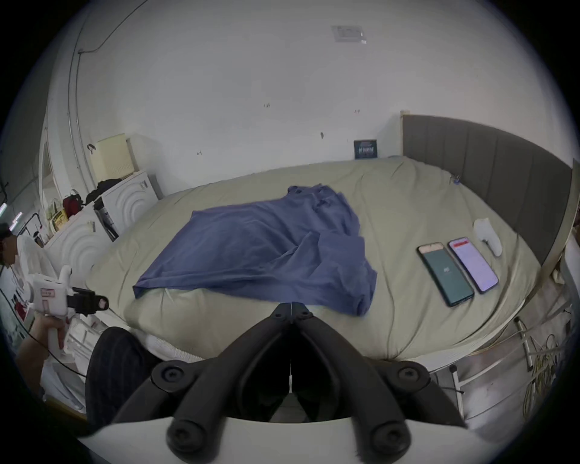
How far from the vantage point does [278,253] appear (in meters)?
0.401

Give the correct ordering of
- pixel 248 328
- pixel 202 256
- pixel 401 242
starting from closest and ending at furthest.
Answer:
1. pixel 248 328
2. pixel 401 242
3. pixel 202 256

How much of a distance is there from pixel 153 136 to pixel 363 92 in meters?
1.779

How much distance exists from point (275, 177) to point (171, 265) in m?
0.713

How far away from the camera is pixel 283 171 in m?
1.020

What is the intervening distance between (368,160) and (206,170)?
1231mm

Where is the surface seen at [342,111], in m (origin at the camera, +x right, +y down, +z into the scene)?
(0.353, -0.816, 0.935)

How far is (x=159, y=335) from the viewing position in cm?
25.9

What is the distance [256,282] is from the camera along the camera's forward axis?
0.340 m

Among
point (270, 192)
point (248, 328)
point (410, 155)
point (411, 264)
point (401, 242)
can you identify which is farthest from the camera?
point (410, 155)

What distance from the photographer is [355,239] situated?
1.250 feet

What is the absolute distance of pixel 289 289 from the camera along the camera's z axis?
0.311 metres

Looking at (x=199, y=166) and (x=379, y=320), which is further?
(x=199, y=166)

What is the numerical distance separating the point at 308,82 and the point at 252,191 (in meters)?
0.841

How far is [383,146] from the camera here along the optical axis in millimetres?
1028

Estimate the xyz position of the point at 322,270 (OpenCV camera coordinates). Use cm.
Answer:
(6.3, 7.4, 32.5)

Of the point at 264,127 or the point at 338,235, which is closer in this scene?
the point at 338,235

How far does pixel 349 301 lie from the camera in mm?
265

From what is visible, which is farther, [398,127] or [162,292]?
[398,127]

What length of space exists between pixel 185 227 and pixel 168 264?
0.211 m

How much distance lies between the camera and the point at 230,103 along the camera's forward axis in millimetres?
953

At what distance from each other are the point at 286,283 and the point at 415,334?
249mm

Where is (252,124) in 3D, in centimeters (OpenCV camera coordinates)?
(-26.7, -76.2, 104.5)
